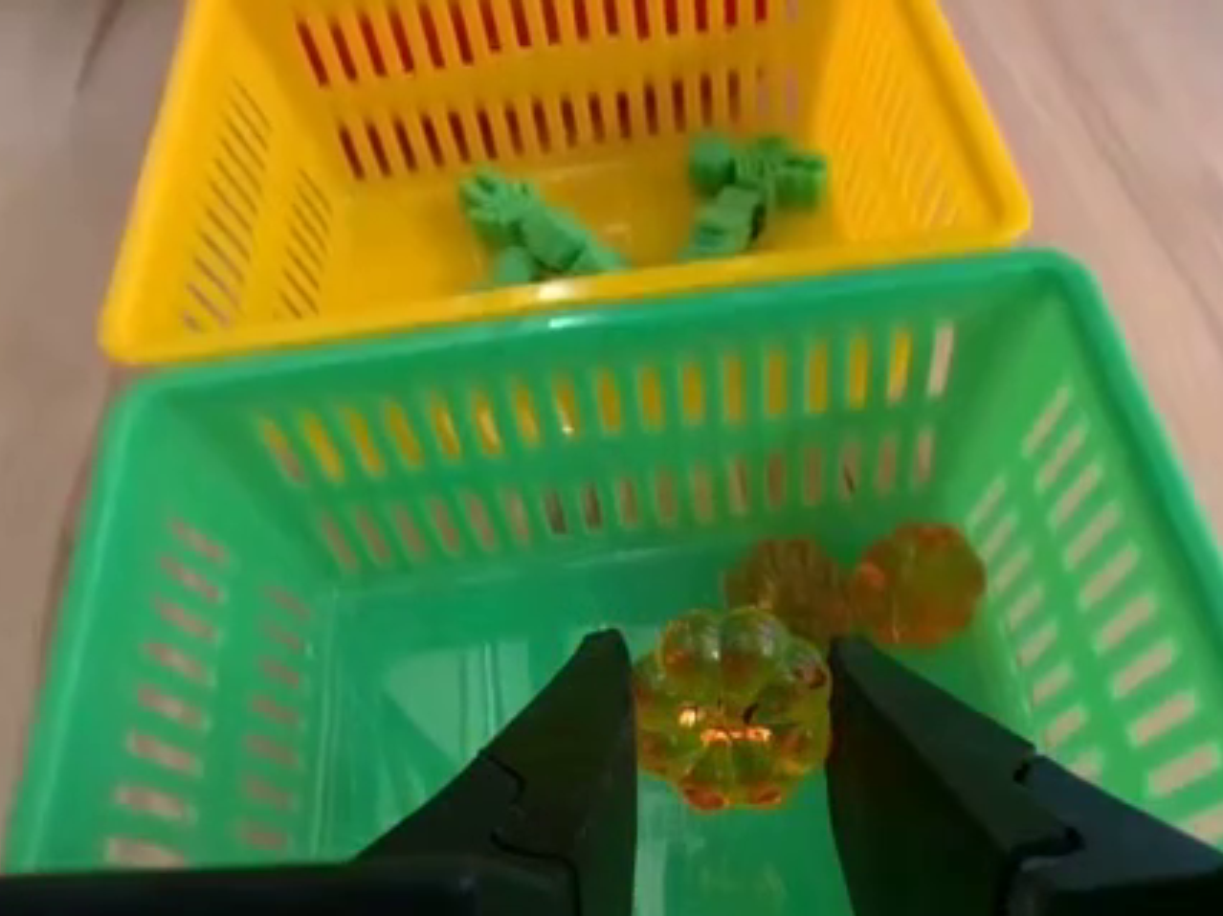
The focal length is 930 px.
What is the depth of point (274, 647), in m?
0.163
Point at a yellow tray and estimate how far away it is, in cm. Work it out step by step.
Location: (216, 259)
Endpoints: (139, 187), (969, 74)
Size in the image = sqrt((969 - 139)**2 + (187 - 74)**2) = 838 px
Actual size ~ 15.2 cm
Distance from the camera = focal length * actual size / size in the image = 930 * 15.2 / 838 = 16.9 cm
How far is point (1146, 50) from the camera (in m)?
0.255
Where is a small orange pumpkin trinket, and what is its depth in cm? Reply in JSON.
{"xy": [727, 713], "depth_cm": 10.0}
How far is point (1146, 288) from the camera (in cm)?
21.2
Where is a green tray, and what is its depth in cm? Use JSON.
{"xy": [300, 518], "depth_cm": 16.8}
